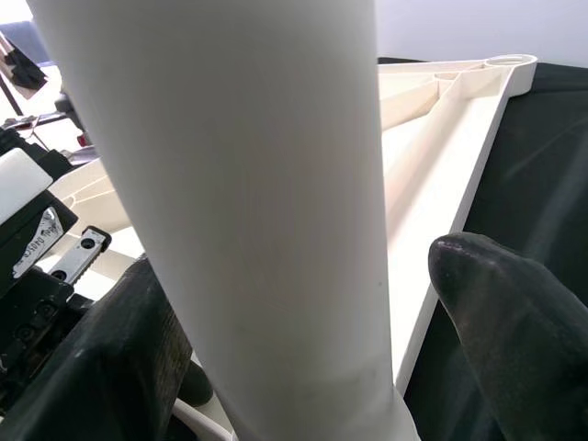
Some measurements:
What depth would a depth sensor at the camera report for the point at 57,333?
a: 14 centimetres b: 23 centimetres
a: 14 centimetres
What depth would a depth sensor at the camera report for the point at 569,200?
a: 31 centimetres b: 17 centimetres
a: 31 centimetres
What depth would a depth sensor at the camera report for the point at 227,13?
a: 8 centimetres b: 4 centimetres c: 17 centimetres
b: 4 centimetres
What depth would a depth sensor at the camera report for the point at 491,333?
a: 7 centimetres b: 13 centimetres c: 22 centimetres
a: 7 centimetres
What depth would a depth sensor at the camera report for the point at 574,197?
a: 19 centimetres b: 31 centimetres
b: 31 centimetres
What depth would a depth sensor at the camera report for the point at 166,376?
a: 11 centimetres b: 17 centimetres c: 4 centimetres d: 7 centimetres
d: 7 centimetres
